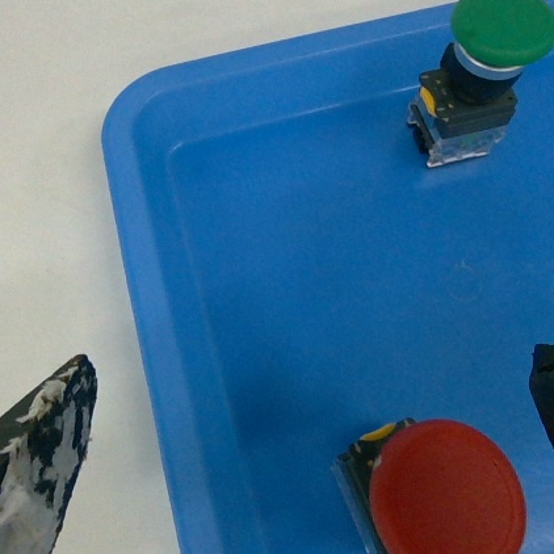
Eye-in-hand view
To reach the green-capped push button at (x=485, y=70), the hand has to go right.
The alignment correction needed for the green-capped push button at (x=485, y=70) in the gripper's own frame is 69 millimeters to the right and 30 millimeters up.
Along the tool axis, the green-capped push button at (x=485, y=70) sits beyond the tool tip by 127 millimeters.
